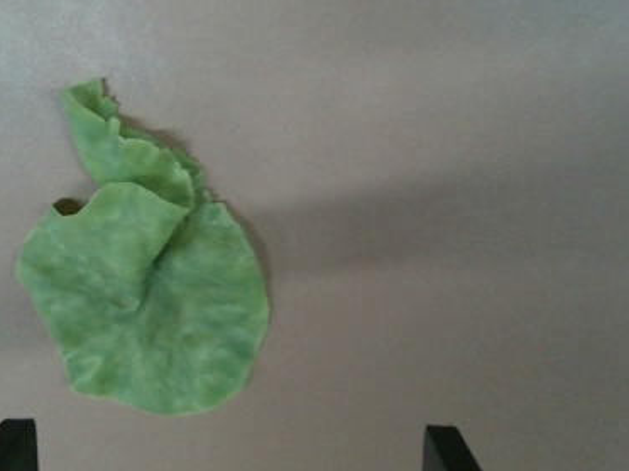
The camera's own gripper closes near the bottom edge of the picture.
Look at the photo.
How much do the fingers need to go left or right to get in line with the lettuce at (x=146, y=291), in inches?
1.7 in left

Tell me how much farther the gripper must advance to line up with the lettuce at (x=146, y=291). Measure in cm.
11.7 cm

